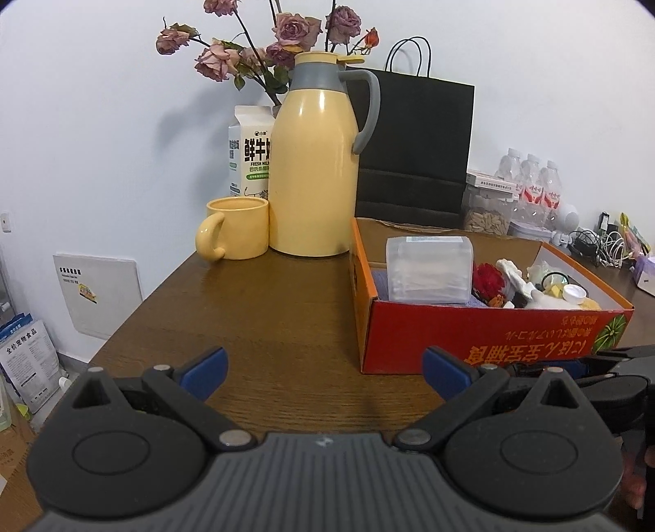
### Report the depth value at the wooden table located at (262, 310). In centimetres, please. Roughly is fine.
32

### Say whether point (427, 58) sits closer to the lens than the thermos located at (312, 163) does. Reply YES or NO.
NO

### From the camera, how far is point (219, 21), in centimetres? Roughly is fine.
51

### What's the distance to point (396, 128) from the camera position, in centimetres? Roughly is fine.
52

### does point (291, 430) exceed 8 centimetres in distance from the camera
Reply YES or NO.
YES

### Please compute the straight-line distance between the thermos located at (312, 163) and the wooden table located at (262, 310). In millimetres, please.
217

